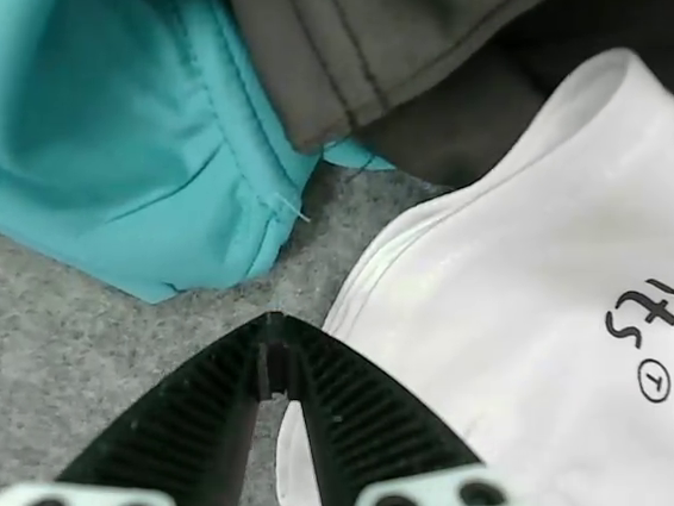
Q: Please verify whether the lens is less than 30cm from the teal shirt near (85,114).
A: yes
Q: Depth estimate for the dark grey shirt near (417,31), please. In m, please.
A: The depth is 0.085m.
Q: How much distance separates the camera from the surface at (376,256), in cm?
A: The surface at (376,256) sits about 13.4cm away.
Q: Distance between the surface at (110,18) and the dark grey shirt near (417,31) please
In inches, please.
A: It's about 2.4in.
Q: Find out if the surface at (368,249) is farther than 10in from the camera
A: no
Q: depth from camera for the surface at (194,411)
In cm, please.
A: The depth is 9.4cm.
